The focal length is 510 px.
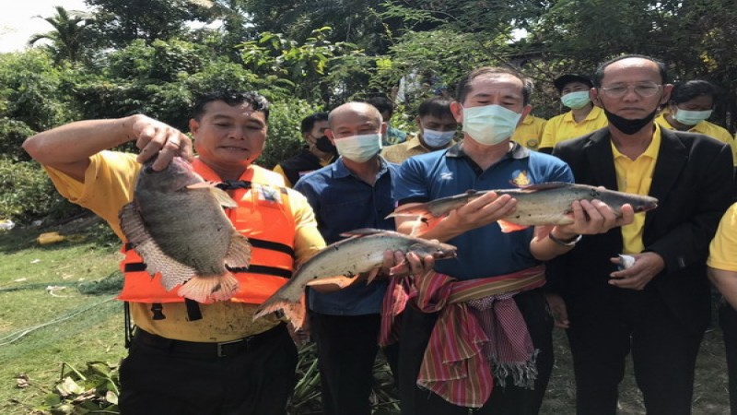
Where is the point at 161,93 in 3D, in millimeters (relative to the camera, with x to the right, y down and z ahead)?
(-5682, -3126, 14062)

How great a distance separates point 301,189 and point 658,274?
228cm

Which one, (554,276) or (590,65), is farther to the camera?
(590,65)

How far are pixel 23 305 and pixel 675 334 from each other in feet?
29.2

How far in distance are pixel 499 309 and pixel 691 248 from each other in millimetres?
1188

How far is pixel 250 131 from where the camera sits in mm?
2736

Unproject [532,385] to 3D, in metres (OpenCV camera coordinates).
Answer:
(0.84, 0.91, 2.61)

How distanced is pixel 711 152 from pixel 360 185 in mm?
2121

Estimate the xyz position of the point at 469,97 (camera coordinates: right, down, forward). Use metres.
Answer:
(0.56, -0.61, 2.85)

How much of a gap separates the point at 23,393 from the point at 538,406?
498cm

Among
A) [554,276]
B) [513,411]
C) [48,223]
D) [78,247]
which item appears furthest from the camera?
[48,223]

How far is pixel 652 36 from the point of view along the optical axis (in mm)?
6727

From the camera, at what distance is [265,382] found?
2646 mm

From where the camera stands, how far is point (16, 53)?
29109 millimetres

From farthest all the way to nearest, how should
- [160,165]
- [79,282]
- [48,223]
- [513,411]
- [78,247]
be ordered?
1. [48,223]
2. [78,247]
3. [79,282]
4. [513,411]
5. [160,165]

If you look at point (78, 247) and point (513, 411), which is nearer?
point (513, 411)

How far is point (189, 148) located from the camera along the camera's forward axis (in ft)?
6.90

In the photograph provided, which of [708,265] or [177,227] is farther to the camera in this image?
[708,265]

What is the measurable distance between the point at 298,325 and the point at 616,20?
20.5ft

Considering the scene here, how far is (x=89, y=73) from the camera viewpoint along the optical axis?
16.9 metres

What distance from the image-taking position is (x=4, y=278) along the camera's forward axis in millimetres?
10086

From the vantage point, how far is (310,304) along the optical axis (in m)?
3.47

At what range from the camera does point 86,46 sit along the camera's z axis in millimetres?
27969
